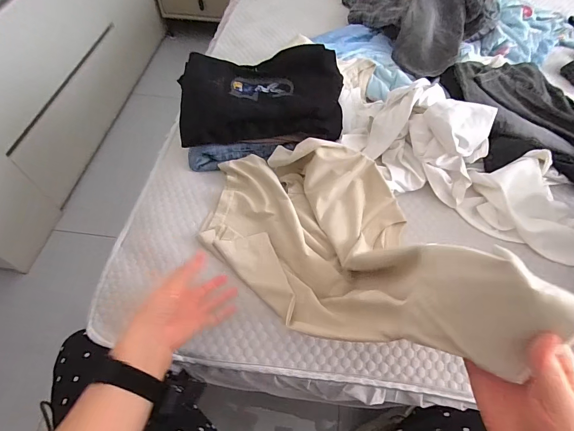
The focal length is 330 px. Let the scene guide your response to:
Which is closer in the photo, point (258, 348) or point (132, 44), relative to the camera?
point (258, 348)

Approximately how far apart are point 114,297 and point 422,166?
61.0 cm

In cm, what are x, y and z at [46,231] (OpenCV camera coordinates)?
(-88.4, 5.7, 120.4)

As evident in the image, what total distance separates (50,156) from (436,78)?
1.26 meters

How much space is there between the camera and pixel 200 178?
2.227ft

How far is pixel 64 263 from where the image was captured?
51.45 inches

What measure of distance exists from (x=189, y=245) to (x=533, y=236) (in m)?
0.61

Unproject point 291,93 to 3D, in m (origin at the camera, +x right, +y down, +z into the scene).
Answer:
(0.010, -0.253, 0.679)

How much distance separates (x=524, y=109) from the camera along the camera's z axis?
72.1 cm

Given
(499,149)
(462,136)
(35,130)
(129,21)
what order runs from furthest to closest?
(129,21) > (35,130) > (499,149) > (462,136)

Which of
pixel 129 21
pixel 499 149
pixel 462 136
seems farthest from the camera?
pixel 129 21

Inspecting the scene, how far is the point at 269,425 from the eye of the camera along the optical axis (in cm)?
172.1

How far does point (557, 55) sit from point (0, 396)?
2.25 meters

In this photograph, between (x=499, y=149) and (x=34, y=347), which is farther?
(x=34, y=347)

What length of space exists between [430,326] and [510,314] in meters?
0.07

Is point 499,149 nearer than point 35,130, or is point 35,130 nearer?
point 499,149

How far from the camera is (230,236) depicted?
590 millimetres

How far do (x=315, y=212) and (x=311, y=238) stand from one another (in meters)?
0.06

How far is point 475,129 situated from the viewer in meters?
0.57

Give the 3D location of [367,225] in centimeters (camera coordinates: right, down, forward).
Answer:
(15.2, 1.9, 61.7)

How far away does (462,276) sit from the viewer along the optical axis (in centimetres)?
27.4

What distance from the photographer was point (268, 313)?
0.53 m

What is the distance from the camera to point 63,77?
1160 mm
